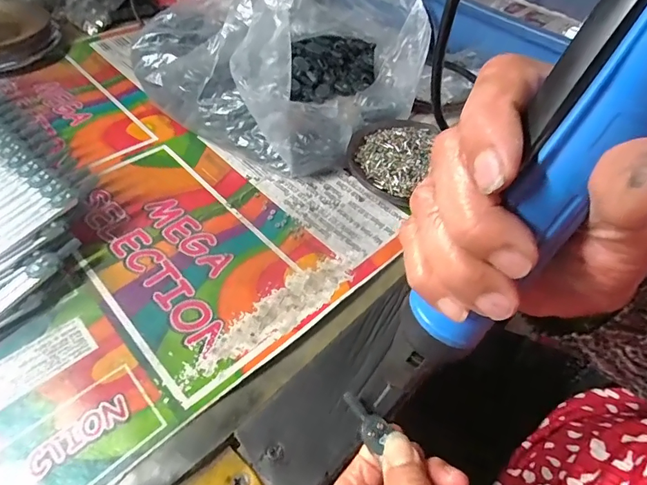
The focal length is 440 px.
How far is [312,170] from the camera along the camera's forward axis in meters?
0.374

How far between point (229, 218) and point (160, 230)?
51mm

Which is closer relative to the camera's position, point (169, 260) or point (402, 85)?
point (169, 260)

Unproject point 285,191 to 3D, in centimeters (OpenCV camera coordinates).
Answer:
(-3.1, -4.4, 36.7)

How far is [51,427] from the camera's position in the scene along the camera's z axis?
0.244 metres

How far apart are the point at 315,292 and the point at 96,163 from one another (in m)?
0.222

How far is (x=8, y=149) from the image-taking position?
1.091 feet

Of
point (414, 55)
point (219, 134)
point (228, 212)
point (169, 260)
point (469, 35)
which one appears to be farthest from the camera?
point (469, 35)

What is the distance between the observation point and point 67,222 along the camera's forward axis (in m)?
0.304

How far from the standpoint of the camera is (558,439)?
319mm

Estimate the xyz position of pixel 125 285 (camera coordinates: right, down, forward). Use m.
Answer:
(-0.130, 0.027, 0.302)

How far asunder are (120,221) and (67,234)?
0.042m

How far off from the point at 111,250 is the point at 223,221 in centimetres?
7.9

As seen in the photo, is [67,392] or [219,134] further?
[219,134]

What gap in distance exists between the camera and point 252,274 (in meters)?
0.312

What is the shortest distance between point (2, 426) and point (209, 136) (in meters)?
0.250

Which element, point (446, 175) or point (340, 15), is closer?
point (446, 175)

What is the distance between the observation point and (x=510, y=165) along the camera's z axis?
119mm

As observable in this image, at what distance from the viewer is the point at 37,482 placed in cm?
22.7

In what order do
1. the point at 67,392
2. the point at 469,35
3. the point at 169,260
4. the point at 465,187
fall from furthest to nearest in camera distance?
the point at 469,35 > the point at 169,260 > the point at 67,392 > the point at 465,187

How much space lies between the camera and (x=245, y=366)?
0.265 metres

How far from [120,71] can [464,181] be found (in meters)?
0.470

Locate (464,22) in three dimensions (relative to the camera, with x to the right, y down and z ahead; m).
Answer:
(0.164, -0.255, 0.479)
